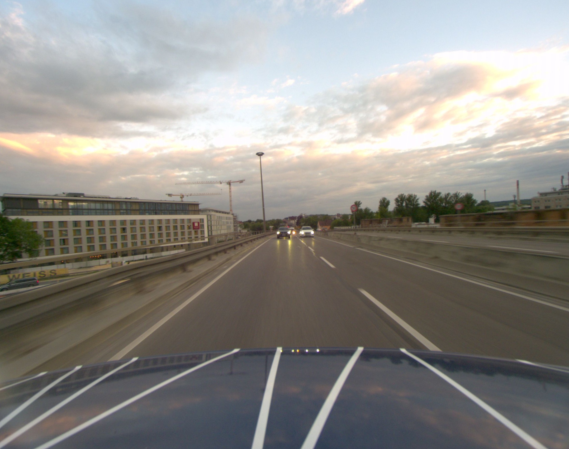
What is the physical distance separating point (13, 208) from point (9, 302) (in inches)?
2303

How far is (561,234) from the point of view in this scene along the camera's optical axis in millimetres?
13289

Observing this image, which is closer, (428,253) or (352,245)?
(428,253)

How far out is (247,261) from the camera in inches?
450

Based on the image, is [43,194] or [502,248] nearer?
[502,248]

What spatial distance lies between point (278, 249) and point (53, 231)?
311ft

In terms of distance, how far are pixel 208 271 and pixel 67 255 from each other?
325ft

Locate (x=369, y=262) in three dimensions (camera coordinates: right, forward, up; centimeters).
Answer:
(365, 1031, -162)

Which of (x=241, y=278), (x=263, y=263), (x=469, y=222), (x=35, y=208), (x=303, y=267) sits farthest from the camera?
(x=35, y=208)

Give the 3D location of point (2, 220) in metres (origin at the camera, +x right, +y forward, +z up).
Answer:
(-66.64, 55.66, 0.86)

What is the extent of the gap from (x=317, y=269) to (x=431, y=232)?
21591 mm

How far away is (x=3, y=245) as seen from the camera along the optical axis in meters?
54.4

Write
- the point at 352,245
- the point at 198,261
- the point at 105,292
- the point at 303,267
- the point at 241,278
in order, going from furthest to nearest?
the point at 352,245 → the point at 303,267 → the point at 198,261 → the point at 241,278 → the point at 105,292

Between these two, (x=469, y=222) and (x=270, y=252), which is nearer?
(x=270, y=252)

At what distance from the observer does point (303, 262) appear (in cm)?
1059

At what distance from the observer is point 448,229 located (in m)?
22.4

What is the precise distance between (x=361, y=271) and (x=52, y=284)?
183 feet

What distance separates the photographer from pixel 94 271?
59402 millimetres

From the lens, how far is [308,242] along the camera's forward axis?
23.1m

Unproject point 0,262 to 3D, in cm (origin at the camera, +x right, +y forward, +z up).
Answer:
(-6760, 5602, -906)

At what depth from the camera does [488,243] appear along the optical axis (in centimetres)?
1520

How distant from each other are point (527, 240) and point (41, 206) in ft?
362

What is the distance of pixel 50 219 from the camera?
247 feet
